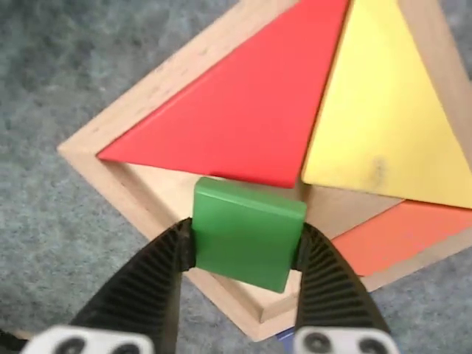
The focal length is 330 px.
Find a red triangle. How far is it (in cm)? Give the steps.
Position in the image: (243, 110)
Endpoints: (213, 66), (296, 176)
Apparent span = √((296 − 213)² + (176 − 66)²) = 138 px
Actual span ≈ 4.7 cm
Depth = focal length × actual span / apparent span = 330 × 4.7 / 138 = 11.2 cm
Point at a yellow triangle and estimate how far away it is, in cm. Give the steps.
Position in the image: (383, 119)
Endpoints: (385, 196), (411, 33)
Apparent span = √((411 − 385)² + (196 − 33)²) = 165 px
Actual span ≈ 5.5 cm
Depth = focal length × actual span / apparent span = 330 × 5.5 / 165 = 11.0 cm
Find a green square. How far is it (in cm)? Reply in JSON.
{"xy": [250, 214], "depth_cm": 10.5}
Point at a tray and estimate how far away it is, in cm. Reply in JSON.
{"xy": [141, 103], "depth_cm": 11.0}
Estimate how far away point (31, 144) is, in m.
0.126
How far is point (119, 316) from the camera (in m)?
0.081
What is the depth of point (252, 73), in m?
0.105
